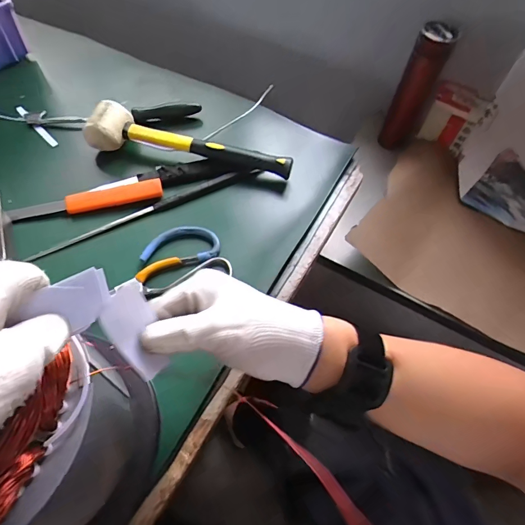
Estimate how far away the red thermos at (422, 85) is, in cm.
69.5
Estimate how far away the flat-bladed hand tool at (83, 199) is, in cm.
47.6
